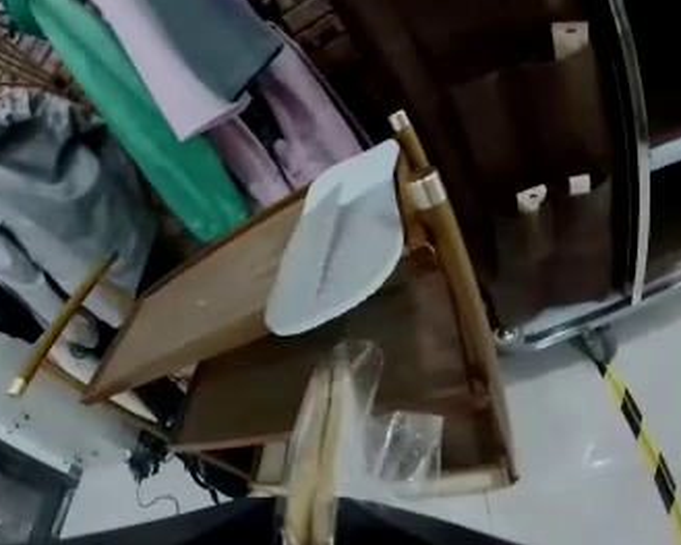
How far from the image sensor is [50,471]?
4.279 ft

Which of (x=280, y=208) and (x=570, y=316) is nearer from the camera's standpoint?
(x=280, y=208)

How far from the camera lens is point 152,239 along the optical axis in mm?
887

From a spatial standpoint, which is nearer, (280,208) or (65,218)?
(280,208)

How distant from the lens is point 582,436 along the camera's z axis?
565 millimetres

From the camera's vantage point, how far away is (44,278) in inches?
22.34

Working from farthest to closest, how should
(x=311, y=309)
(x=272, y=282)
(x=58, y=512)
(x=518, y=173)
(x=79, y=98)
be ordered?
(x=58, y=512), (x=79, y=98), (x=518, y=173), (x=272, y=282), (x=311, y=309)

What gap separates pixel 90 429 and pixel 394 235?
1748mm

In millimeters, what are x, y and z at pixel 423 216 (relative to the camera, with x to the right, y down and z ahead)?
(58, -40, 223)

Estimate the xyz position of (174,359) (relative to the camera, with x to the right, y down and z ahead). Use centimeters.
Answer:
(-19.5, 9.6, 32.8)

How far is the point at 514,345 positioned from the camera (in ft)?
2.084

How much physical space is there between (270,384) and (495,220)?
1.586ft

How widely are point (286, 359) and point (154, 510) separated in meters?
1.205

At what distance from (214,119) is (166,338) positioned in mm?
328

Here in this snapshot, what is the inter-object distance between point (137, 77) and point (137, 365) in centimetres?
43.3

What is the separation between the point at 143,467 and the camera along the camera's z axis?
1.177 meters

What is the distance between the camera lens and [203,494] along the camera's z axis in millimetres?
932

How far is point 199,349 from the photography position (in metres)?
0.307

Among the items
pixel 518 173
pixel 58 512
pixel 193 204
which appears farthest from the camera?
pixel 58 512

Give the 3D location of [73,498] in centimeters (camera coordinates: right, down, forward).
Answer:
(-185.6, 145.7, 134.0)

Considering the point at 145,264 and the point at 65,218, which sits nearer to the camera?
the point at 65,218

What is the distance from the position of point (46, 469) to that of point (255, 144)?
2414 millimetres

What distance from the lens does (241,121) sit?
1.871 ft
